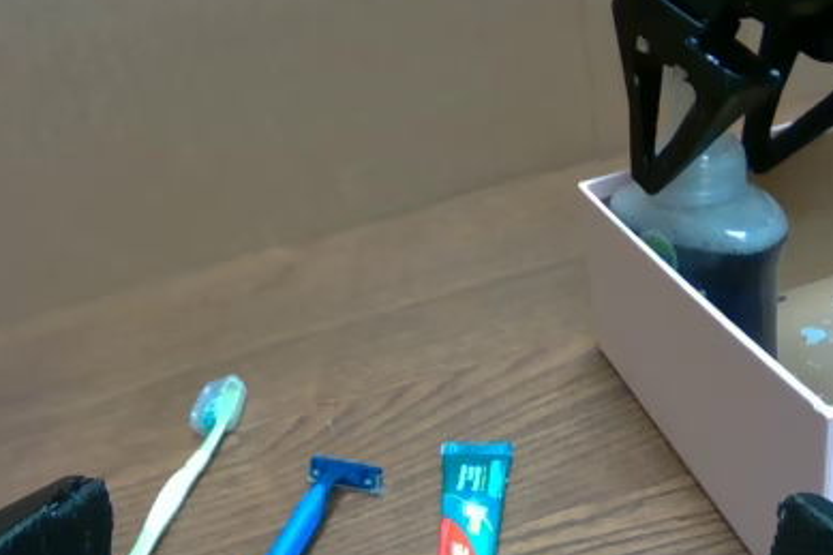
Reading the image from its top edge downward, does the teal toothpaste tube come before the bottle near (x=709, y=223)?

No.

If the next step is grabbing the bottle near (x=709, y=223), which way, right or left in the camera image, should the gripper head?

Right.

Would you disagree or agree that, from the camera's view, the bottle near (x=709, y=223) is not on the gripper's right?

Disagree.

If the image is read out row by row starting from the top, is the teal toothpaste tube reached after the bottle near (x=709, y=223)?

Yes.

